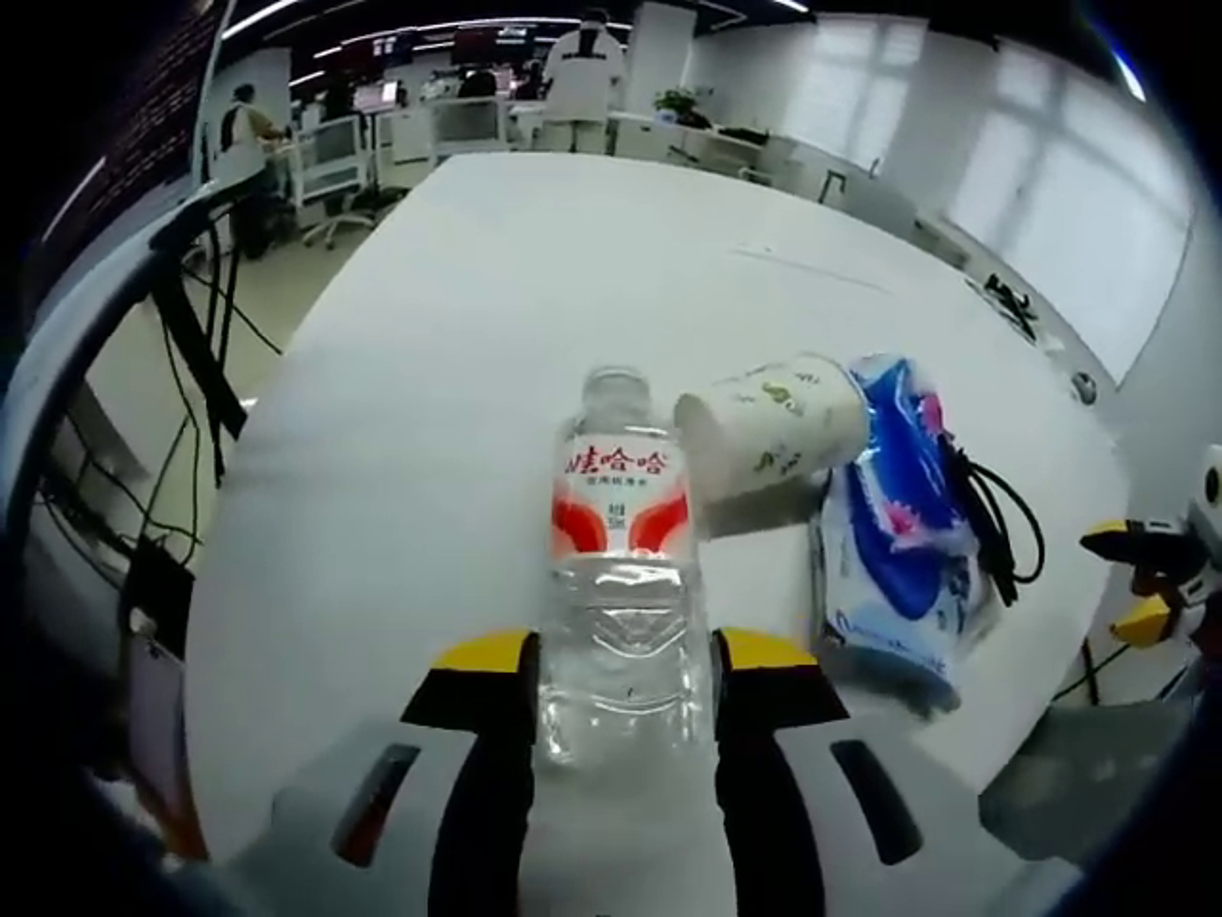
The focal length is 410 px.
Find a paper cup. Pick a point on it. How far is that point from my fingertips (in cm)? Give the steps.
Where the fingertips would meet: pixel (616, 612), depth ≈ 12.4 cm
Paper cup: pixel (783, 421), depth ≈ 16.8 cm
Forward = object depth - fingertip depth = 16.8 - 12.4 = 4.4 cm
Right of the fingertips ≈ 7.2 cm
Down from the fingertips ≈ -6.6 cm
Straight-line distance = √(forward² + right² + down²) = √(4.4² + 7.2² + (-6.6)²) = 10.7 cm
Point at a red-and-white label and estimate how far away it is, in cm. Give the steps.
Location: (621, 486)
Edge pixels: (554, 495), (686, 495)
Apparent size = 686 - 554 = 132 px
Real size ≈ 4.5 cm
Distance from the camera = focal length · real size / apparent size = 410 · 4.5 / 132 = 14.0 cm
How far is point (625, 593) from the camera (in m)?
0.117
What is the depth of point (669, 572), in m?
0.121
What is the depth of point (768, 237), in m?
0.515
